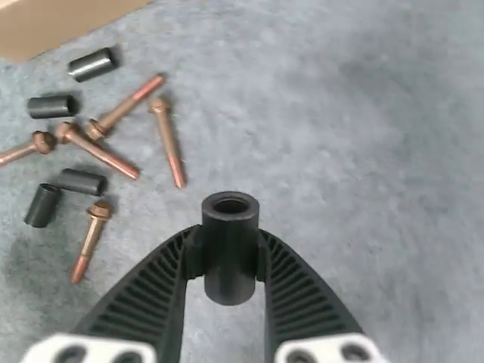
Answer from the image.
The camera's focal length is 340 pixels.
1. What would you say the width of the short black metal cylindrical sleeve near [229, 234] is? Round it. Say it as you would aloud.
two centimetres
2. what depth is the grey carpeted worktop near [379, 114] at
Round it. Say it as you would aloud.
twenty-seven centimetres
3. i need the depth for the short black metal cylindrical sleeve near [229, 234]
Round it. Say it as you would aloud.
eleven centimetres
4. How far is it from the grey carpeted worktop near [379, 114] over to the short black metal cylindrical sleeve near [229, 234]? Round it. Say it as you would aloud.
twenty centimetres
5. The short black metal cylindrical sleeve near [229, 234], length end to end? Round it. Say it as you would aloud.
four centimetres
